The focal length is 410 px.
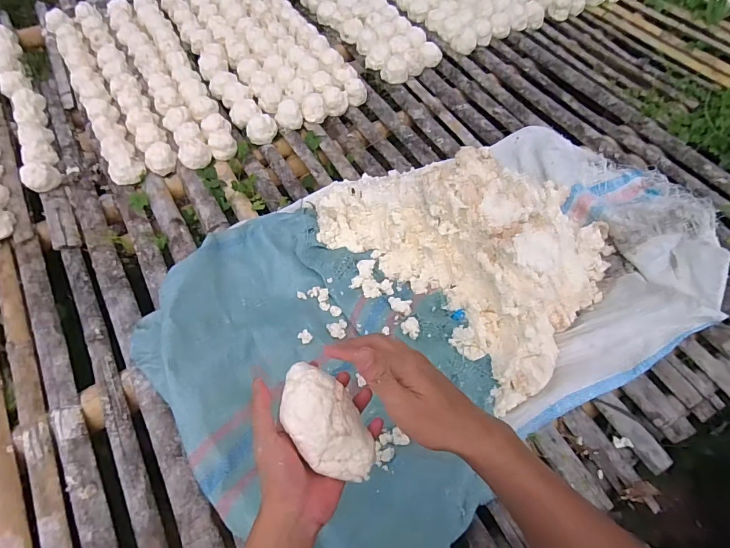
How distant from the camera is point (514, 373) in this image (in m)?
0.675

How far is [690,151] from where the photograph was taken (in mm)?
939

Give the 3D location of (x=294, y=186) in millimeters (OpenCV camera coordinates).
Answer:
(-166, -206, 963)

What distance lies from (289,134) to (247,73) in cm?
23.8

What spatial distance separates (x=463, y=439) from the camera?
34.7 cm

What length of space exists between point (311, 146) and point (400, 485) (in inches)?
30.60

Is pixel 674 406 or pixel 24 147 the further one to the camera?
pixel 24 147

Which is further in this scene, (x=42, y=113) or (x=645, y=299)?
(x=42, y=113)

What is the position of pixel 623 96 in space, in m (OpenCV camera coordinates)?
(0.669, -0.459, 1.058)

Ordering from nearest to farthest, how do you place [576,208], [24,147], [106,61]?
[576,208], [24,147], [106,61]

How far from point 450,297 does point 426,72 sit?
0.715 meters

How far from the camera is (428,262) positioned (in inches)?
32.09

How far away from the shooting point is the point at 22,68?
1.105 m

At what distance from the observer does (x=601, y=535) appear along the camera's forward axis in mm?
311

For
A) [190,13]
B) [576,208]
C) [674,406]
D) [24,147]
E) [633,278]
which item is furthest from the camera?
[190,13]

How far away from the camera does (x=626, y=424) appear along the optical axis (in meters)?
0.647

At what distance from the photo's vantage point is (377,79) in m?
1.156

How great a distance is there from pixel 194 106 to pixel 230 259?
48.1 centimetres

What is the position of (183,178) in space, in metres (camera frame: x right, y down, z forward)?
(-0.428, -0.227, 0.965)

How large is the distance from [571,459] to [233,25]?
138.0cm

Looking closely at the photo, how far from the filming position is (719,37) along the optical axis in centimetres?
116.0

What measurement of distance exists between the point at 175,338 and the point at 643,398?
30.03 inches

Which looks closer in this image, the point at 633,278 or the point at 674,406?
the point at 674,406
